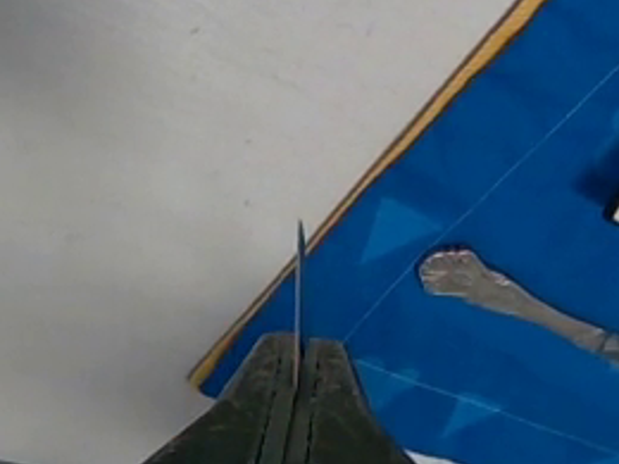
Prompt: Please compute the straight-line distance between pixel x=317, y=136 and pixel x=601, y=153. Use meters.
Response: approx 0.110 meters

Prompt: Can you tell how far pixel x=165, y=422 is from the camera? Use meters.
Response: Close to 0.418 meters.

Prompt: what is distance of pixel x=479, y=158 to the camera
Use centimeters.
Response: Estimated at 34.1 centimeters.

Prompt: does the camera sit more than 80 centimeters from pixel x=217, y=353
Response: Nope.

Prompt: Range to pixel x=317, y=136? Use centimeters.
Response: Roughly 32.4 centimeters.

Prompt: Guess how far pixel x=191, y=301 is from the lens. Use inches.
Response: The depth is 14.5 inches.

